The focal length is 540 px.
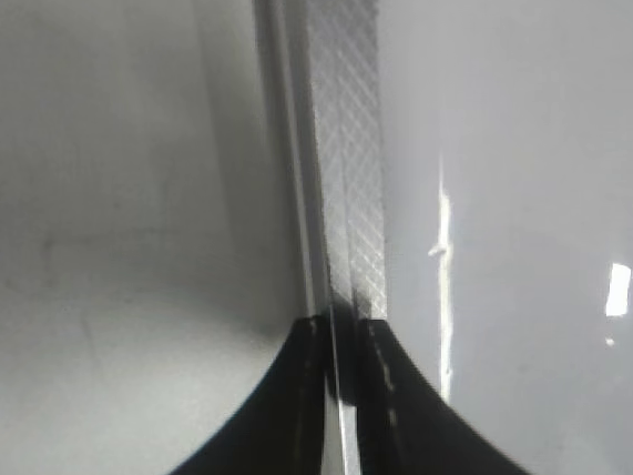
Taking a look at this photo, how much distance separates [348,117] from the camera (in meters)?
0.102

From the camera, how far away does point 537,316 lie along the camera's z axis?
150 millimetres

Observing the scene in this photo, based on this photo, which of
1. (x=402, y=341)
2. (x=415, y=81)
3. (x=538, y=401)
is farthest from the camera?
(x=538, y=401)

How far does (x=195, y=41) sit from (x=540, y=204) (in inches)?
3.62

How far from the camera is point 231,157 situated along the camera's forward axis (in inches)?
3.92

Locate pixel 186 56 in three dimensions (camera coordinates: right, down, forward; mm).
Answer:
(-22, -30, 90)

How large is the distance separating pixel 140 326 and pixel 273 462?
47 mm

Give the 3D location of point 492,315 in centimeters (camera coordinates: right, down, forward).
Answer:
(4.6, 2.0, 14.2)

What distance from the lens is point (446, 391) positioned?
148 millimetres

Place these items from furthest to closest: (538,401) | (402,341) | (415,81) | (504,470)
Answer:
(538,401) → (402,341) → (415,81) → (504,470)

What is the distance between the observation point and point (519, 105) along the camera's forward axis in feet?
0.401

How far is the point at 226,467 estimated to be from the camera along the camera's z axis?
6.9cm

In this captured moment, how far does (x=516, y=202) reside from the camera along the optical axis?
13.2 centimetres

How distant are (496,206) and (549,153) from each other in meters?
0.019

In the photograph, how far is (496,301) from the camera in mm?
141

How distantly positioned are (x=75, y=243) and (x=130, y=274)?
0.036ft

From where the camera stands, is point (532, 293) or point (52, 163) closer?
point (52, 163)

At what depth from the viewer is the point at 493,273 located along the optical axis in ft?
0.451

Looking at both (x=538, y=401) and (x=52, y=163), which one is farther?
(x=538, y=401)

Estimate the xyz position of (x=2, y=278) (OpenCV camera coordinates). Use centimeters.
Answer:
(-5.2, 0.7, 9.2)

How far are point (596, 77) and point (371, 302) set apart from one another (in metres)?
0.078

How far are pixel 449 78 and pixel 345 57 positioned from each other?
26 mm

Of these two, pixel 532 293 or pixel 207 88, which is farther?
pixel 532 293
